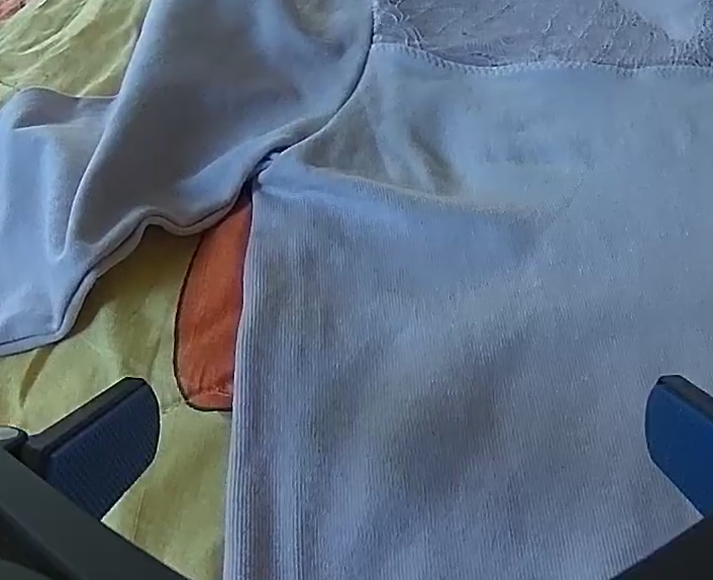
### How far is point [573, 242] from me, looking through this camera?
It's roughly 206 mm from the lens.

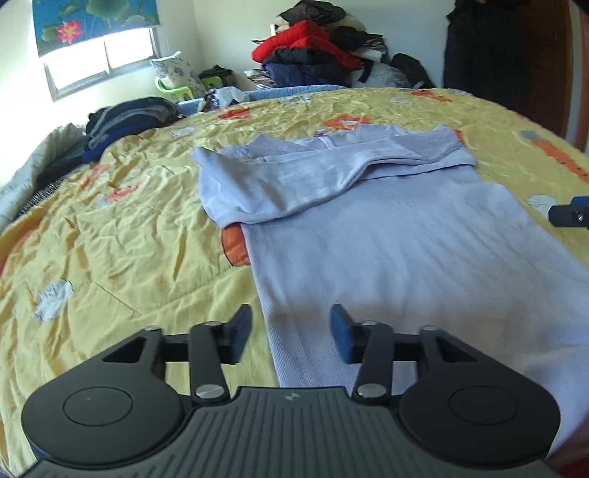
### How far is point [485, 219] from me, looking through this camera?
It's roughly 219 mm from the lens.

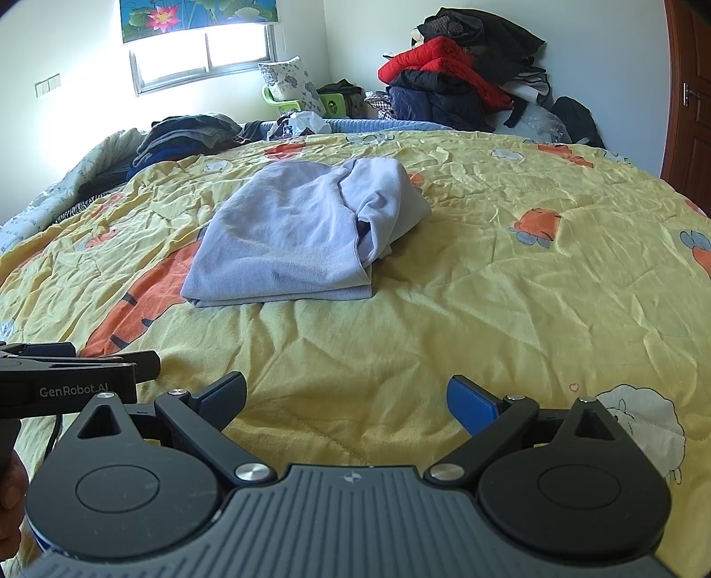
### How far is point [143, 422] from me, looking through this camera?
It's roughly 73 mm from the lens.

